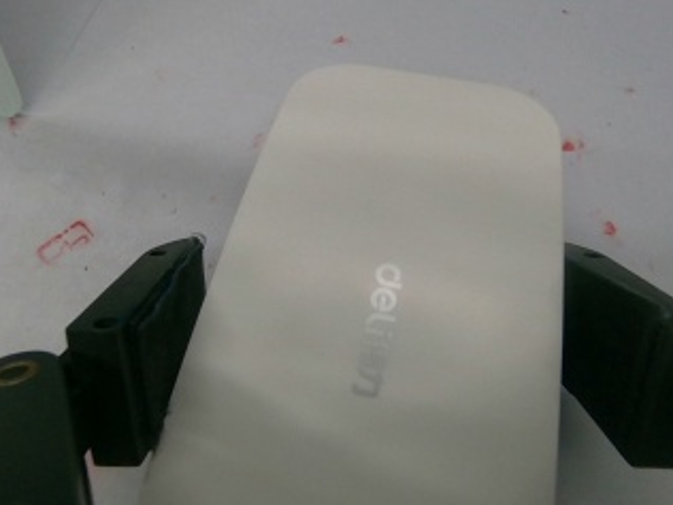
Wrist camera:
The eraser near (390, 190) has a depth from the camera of 3in.
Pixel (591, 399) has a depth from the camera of 3in.
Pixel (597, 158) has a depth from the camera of 5in.
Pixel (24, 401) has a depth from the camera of 2in.
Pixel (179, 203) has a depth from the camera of 5in.
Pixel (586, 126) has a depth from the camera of 5in.
